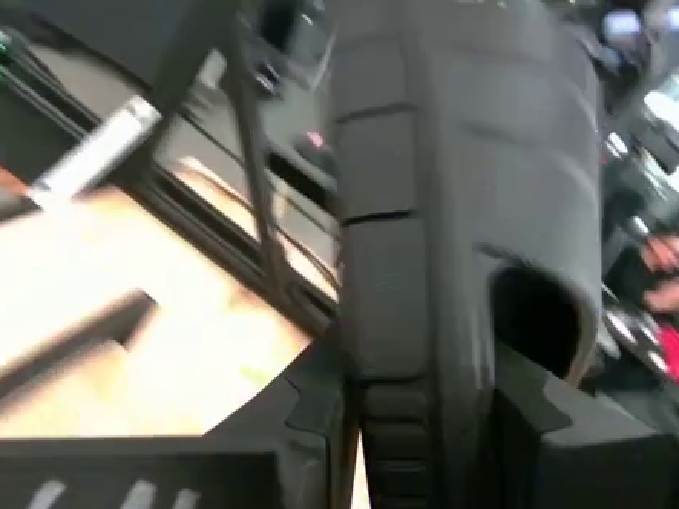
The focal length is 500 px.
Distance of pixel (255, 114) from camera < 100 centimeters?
Yes

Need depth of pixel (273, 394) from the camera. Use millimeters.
70

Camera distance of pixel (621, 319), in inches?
90.9

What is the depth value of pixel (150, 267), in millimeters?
529

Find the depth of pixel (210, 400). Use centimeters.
44.6

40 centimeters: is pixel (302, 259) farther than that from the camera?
Yes

